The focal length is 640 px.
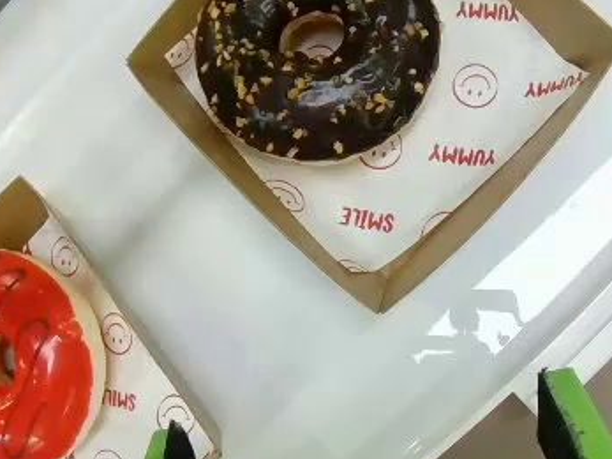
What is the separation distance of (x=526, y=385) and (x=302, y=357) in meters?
0.087

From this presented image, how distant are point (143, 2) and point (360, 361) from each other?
0.187 metres

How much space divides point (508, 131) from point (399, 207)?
0.168 ft

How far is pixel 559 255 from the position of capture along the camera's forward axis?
0.743ft

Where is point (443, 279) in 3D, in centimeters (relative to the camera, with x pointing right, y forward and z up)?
(5.2, 23.7, -1.9)

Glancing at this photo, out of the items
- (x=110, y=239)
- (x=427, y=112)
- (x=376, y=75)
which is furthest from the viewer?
(x=110, y=239)

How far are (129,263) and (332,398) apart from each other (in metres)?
0.103

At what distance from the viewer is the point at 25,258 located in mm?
247

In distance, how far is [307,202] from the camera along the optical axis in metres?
0.250

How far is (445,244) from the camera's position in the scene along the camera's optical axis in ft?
0.757

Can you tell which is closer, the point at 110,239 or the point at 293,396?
the point at 293,396

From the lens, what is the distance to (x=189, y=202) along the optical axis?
0.866 ft

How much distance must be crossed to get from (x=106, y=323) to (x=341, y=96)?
0.452 ft

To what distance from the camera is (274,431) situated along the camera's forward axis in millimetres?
247

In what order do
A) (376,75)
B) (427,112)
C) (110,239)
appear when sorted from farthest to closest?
(110,239) > (427,112) > (376,75)

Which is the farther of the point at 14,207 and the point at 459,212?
the point at 14,207

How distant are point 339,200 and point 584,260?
97 mm

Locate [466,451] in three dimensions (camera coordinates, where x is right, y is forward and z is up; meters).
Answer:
(0.063, 0.236, -0.087)

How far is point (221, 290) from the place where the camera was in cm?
25.7

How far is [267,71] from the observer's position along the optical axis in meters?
0.219

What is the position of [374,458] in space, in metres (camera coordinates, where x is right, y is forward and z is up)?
(0.026, 0.229, -0.086)

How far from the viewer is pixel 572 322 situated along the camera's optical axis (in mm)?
208

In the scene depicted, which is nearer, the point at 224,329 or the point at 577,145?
the point at 577,145
